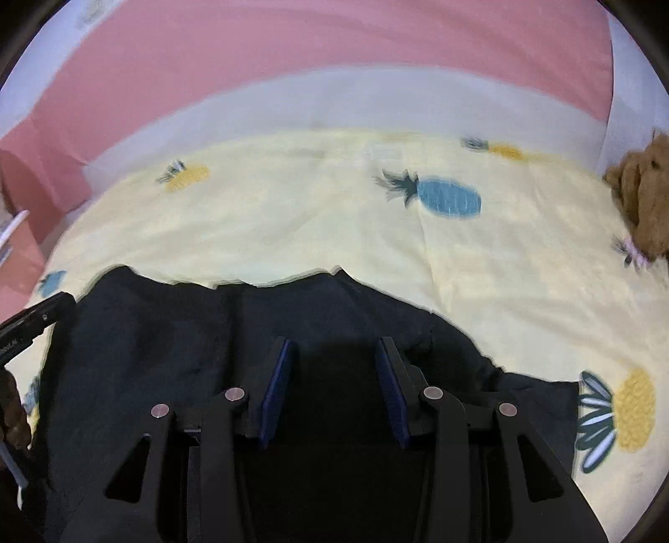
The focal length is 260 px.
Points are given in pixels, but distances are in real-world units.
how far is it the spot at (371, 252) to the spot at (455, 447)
0.25 metres

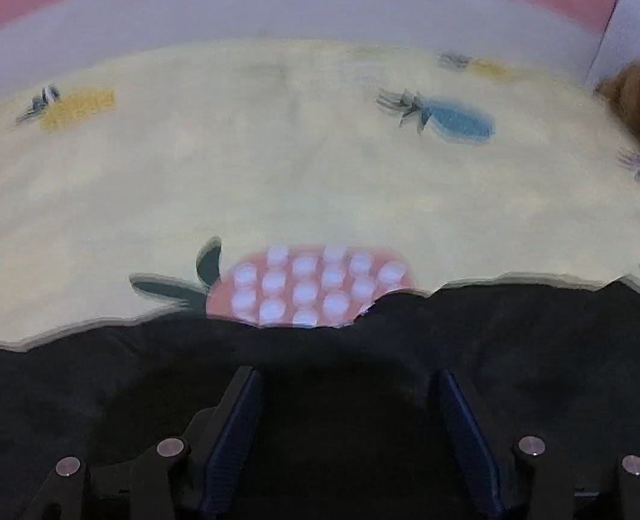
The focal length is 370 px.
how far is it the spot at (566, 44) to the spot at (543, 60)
0.09 metres

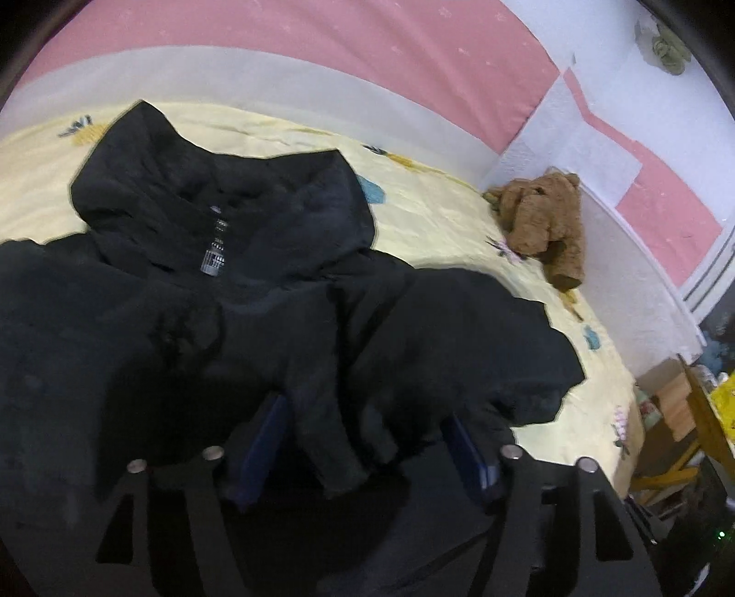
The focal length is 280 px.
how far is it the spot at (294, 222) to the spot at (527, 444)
0.34 metres

